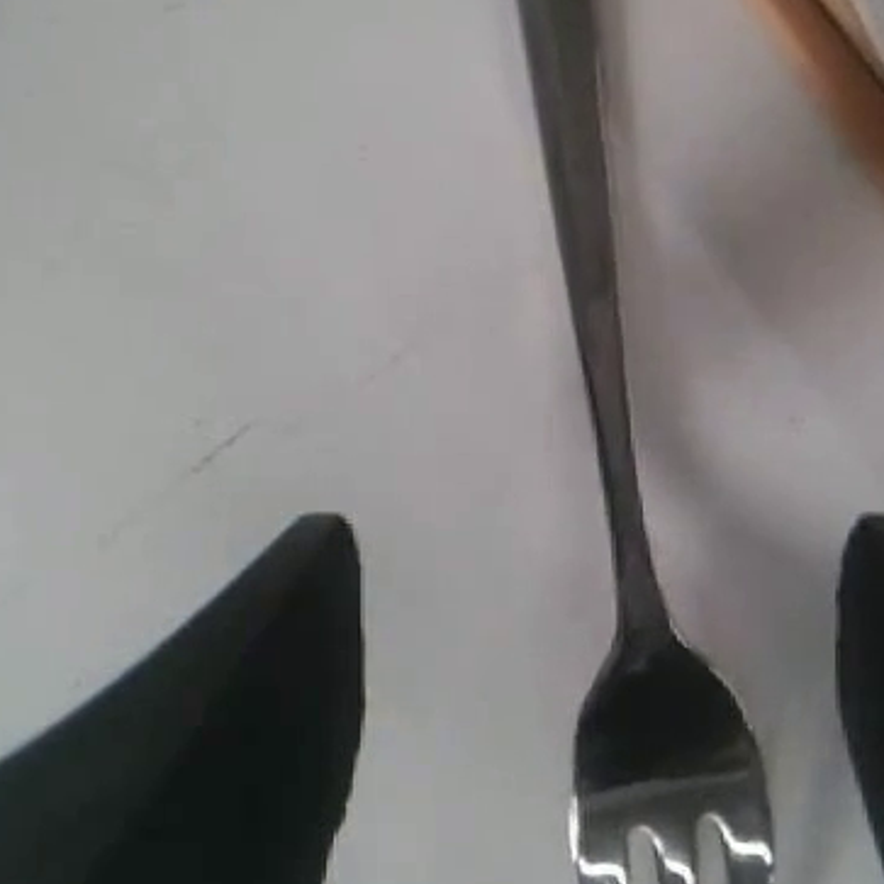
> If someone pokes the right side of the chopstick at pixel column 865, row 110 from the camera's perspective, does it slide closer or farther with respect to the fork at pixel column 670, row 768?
closer
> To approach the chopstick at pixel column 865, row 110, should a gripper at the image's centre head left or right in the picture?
right
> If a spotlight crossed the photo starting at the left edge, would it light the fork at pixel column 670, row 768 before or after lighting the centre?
after
